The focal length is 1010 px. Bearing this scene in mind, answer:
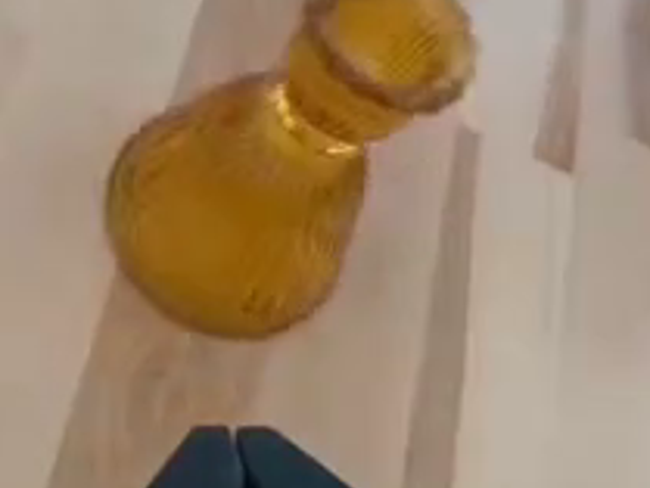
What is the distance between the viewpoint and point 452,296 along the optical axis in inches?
14.18

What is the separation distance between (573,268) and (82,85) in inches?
7.68

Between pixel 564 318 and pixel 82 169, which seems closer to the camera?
pixel 82 169

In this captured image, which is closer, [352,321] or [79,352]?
[79,352]

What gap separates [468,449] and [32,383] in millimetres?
144

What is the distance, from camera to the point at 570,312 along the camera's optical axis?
1.265 ft

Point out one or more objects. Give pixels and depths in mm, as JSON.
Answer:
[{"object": "amber holder", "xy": [269, 172], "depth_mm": 259}]

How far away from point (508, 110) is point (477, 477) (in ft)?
0.513

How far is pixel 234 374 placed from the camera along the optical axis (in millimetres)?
302

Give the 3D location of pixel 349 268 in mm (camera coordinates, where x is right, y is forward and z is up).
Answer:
(7, 343, -9)

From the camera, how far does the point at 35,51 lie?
0.318 metres

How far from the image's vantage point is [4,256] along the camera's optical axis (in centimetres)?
28.0

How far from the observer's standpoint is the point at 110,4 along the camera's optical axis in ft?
1.121

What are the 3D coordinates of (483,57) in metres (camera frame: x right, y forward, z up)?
(0.061, 0.426, 0.074)

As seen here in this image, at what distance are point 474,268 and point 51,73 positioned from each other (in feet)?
0.533

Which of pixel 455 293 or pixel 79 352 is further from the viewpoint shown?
pixel 455 293

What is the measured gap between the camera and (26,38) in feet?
1.042

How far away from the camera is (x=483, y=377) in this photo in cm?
35.1
